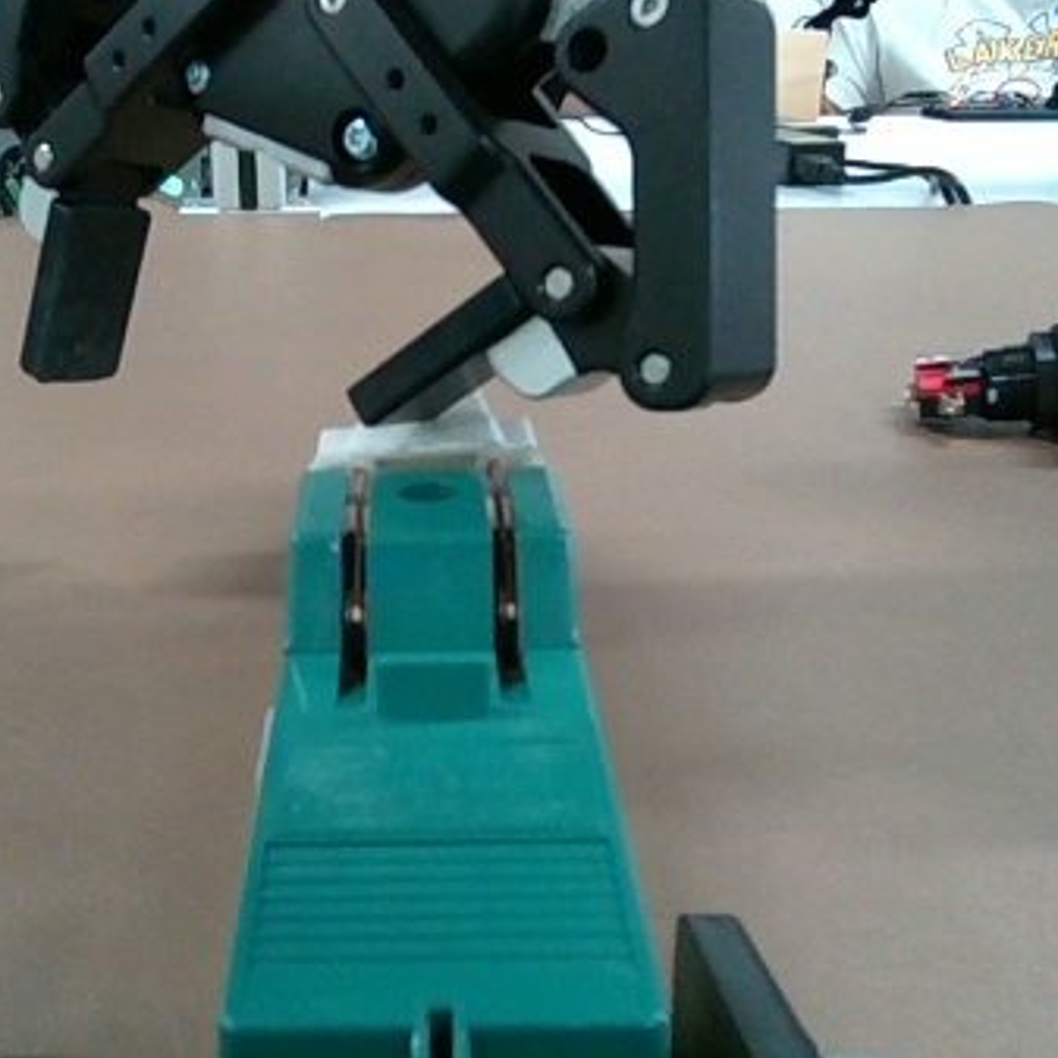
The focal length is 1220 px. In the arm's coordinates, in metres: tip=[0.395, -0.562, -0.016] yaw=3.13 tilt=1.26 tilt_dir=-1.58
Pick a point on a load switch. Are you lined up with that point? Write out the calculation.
Load switch: at (437, 858)
Spot straight below the gripper: (322, 985)
Gap right in the picture ≈ 0.015 m
Gap up in the picture ≈ -0.015 m (measured parallel to the ground, though from here the point appears above the landing spot)
Picture right, in the arm's axes = (cos(yaw), sin(yaw)) = (cos(3.13), sin(3.13)) = (-1.000, 0.012)
Picture up, in the arm's axes = (-sin(yaw), cos(yaw)) = (-0.012, -1.000)
Move = gap right * picture right + gap up * picture up = 0.015 * (-1.000, 0.012) + (-0.015) * (-0.012, -1.000) = (-0.015, 0.015) m
Target = tip + move = (0.395, -0.562) + (-0.015, 0.015) = (0.380, -0.547) m
Distance to move = sqrt((-0.015)^2 + 0.015^2) = 0.021 m
Lined up (within 0.02 m)? 0.021 >= 0.02, so no
